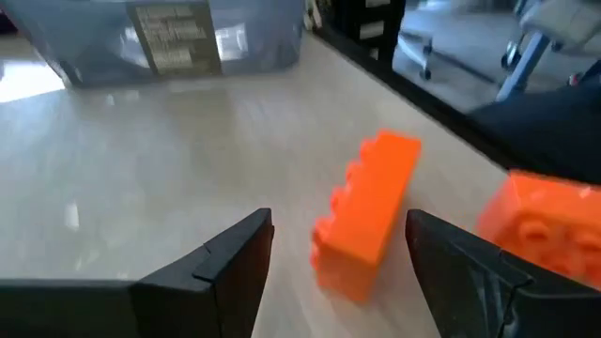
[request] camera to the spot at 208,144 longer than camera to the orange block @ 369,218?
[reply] Yes
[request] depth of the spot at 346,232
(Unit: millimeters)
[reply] 93 mm
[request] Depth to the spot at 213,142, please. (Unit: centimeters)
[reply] 17.3 cm
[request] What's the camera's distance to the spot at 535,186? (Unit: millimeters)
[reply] 111 mm
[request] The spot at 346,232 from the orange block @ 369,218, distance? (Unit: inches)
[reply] 0.4 in
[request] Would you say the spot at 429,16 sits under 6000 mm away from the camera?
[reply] Yes
